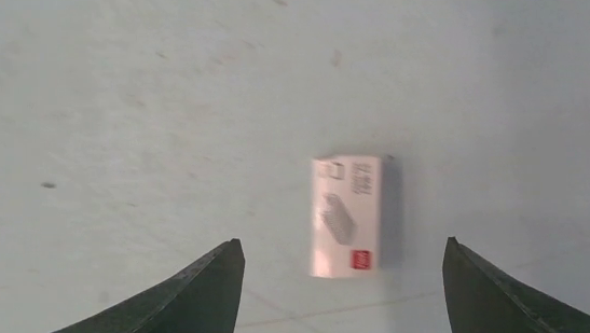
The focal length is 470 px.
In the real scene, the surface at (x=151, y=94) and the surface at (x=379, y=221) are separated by one hundred twenty-six millimetres, point to point.
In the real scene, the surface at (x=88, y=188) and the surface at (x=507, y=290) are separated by two hundred seven millimetres, point to point.
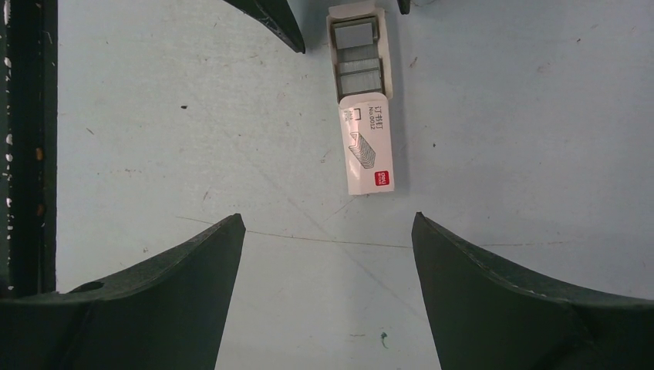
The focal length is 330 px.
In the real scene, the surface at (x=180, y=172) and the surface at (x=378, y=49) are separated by one hundred fifty-six millimetres, point to point.
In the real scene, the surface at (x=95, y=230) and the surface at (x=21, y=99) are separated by one hundred seven millimetres, point to point.
